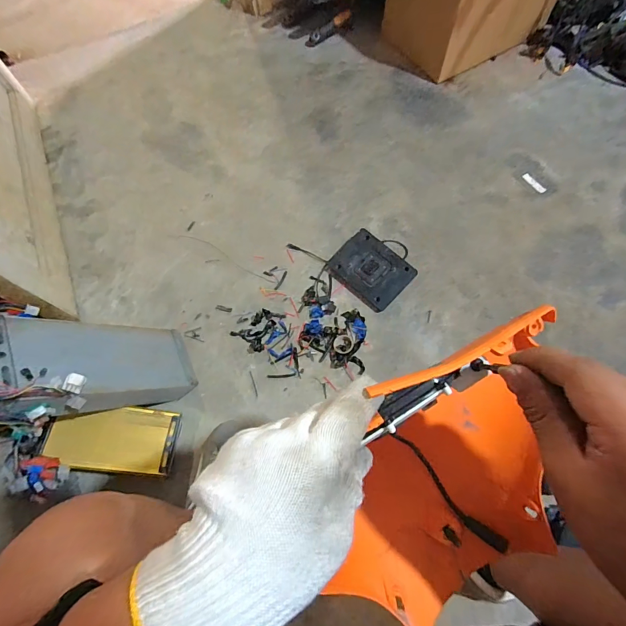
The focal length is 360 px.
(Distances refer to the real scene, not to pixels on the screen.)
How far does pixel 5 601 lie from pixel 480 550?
0.321 meters

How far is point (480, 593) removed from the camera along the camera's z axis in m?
0.580

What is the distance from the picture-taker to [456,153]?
3.242ft

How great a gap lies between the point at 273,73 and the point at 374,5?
0.371 metres

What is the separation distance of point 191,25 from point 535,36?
1.097 metres

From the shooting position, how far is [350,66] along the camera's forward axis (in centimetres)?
113.7

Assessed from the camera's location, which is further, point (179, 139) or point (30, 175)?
point (179, 139)

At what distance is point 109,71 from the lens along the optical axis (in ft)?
3.557

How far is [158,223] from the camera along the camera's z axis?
3.061 ft

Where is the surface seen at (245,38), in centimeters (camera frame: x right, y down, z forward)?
(-21.8, -88.8, 117.6)

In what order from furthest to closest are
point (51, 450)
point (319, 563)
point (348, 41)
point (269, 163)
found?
point (348, 41)
point (269, 163)
point (51, 450)
point (319, 563)

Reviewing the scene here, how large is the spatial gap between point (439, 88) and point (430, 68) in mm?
67

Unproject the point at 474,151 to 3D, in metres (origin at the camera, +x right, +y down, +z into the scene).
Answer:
(0.438, -0.437, 0.984)

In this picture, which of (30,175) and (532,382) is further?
(30,175)

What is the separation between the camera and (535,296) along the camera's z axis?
83.9 centimetres

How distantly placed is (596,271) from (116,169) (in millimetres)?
1240

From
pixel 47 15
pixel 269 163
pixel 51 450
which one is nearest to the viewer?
pixel 51 450

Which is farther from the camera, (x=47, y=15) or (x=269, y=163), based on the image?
(x=47, y=15)

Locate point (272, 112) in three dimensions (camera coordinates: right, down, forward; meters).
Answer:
(-0.119, -0.589, 1.065)

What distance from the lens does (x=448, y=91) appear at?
1.075 metres

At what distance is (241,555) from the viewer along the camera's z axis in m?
0.171

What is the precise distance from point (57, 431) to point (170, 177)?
0.693m

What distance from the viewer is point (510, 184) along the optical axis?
982mm
